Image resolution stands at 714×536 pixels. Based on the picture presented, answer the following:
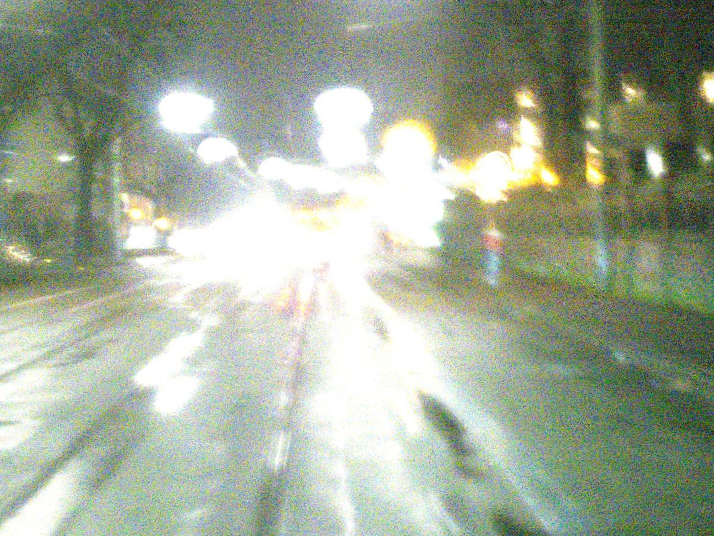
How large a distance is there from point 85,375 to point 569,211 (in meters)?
27.9

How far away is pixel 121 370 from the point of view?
17.6 metres

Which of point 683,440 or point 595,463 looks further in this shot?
point 683,440

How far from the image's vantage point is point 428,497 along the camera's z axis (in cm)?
944

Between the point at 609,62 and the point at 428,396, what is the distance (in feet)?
70.9

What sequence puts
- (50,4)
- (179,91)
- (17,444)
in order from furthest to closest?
(179,91) > (50,4) > (17,444)

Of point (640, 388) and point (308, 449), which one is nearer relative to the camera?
point (308, 449)

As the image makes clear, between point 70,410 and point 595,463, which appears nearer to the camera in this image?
point 595,463

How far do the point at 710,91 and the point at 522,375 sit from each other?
25.7m

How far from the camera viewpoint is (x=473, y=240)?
71.4 m

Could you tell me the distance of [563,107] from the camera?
61.9 metres

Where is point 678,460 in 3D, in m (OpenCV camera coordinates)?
(2.11, 1.25, 10.98)

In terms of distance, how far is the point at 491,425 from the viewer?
1283 centimetres

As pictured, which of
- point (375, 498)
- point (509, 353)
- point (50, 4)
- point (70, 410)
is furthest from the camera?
point (50, 4)

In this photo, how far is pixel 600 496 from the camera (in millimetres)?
9582

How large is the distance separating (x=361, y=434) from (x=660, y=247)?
2004 cm

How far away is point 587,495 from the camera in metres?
9.51

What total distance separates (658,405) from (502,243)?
26337 mm

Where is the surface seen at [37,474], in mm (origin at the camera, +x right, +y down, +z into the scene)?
(-1992, 1278, 10360)

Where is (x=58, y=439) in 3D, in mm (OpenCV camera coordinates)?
(-2123, 1215, 11846)

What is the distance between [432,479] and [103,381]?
267 inches

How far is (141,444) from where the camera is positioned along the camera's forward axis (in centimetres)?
1136

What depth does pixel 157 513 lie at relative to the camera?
28.6ft
